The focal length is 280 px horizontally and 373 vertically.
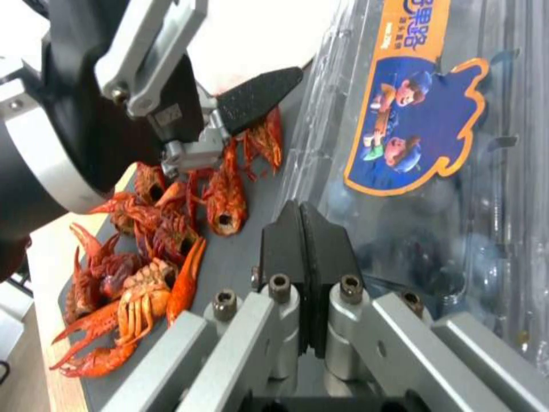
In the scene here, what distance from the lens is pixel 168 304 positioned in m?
0.187

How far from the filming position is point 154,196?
0.865ft

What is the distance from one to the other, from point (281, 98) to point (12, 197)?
148mm

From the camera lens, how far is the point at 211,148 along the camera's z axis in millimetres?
171

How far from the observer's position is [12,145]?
9.5cm

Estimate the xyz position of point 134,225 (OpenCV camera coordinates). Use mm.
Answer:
(-132, 11, 258)

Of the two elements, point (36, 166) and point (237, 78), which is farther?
point (237, 78)

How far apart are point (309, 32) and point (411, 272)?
173mm

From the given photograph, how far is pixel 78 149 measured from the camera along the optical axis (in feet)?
0.338

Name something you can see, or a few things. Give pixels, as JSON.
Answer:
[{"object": "lid", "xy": [422, 108]}]

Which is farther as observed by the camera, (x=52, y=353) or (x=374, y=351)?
(x=52, y=353)

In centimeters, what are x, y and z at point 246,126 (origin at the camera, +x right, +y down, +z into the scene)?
(-2.0, -4.2, 19.0)

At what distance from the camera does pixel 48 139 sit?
96 mm

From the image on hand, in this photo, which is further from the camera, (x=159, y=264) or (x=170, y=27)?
(x=159, y=264)

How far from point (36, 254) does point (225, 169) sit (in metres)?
0.402

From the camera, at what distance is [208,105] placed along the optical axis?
0.597 ft

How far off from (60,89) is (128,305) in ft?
0.425

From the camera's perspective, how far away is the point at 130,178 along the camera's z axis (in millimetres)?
359
